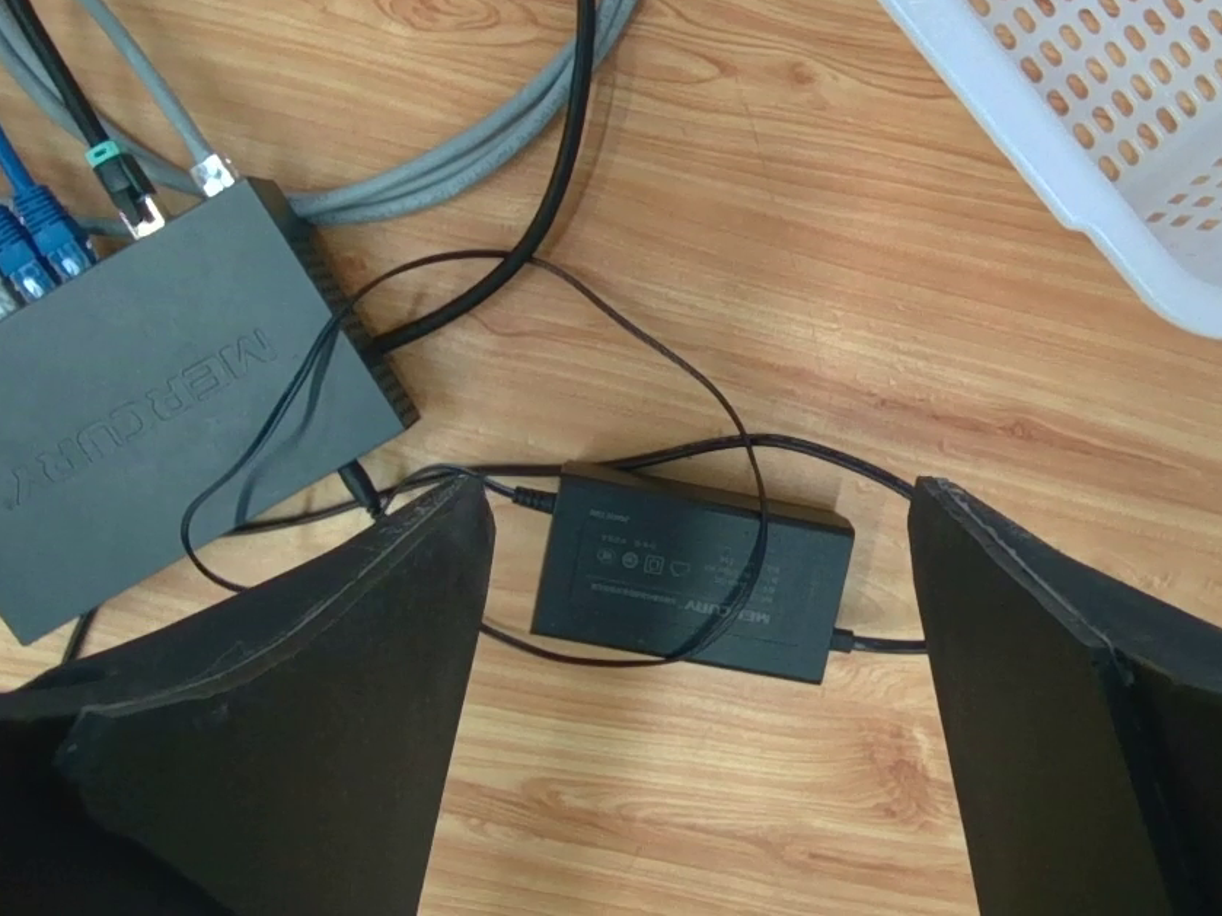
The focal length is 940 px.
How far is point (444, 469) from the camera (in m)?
0.359
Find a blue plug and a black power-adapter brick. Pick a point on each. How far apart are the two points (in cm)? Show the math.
Blue plug: at (56, 233), depth ≈ 31.5 cm
Black power-adapter brick: at (651, 539), depth ≈ 32.2 cm
Offset across the image ≈ 22.7 cm
Depth offset = 32.2 − 31.5 = 0.7 cm
Total distance = √(offset across the image² + depth offset²) = √(22.7² + 0.7²) = 22.7 cm
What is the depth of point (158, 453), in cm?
32.3
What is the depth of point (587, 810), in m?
0.369
